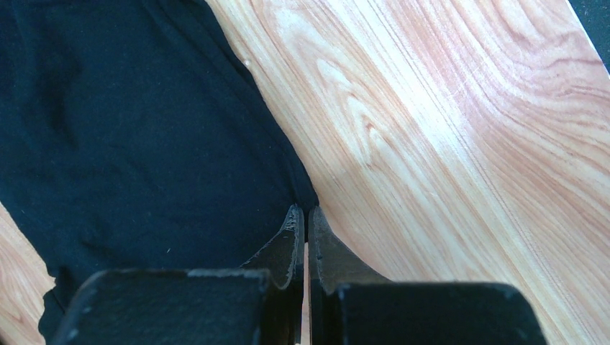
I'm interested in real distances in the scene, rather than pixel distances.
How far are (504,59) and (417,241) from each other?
8.4 centimetres

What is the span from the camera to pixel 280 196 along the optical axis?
0.498ft

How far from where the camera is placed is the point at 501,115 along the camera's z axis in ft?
0.40

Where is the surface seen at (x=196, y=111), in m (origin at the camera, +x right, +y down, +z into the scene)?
(-0.054, -0.030, 0.147)

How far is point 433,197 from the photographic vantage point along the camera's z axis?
13.9 cm

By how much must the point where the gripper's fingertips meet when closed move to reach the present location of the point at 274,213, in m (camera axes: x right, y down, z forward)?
(-0.017, 0.001, 0.006)

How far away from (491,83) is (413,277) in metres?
0.10

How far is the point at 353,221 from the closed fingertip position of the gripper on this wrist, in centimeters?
2.3

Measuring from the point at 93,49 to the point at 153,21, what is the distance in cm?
3.6

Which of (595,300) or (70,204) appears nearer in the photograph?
(595,300)

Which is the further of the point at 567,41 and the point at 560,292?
the point at 560,292

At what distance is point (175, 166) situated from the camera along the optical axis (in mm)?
157

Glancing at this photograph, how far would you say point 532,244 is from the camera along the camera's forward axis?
136 millimetres

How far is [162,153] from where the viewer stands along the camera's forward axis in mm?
156

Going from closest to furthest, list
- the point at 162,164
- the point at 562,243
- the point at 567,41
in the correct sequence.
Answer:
the point at 567,41, the point at 562,243, the point at 162,164

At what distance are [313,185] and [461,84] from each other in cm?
7.6

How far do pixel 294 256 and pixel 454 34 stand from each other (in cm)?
10.1

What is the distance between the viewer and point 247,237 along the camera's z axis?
0.534 ft

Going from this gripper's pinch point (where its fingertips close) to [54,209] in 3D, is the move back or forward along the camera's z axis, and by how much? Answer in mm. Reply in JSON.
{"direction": "forward", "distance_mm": 29}

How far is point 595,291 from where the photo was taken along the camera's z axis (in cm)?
13.7

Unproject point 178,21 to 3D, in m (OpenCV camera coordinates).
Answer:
(-0.058, -0.068, 0.135)

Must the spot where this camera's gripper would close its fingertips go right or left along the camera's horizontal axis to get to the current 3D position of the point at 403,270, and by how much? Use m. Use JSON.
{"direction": "right", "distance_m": 0.047}

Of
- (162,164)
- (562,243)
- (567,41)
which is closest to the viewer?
(567,41)

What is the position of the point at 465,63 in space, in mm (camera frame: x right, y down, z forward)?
(60, -43, 120)

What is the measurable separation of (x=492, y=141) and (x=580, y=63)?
3.9cm

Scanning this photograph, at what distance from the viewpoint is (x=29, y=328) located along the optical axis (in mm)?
236

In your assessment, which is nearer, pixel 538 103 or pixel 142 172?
pixel 538 103
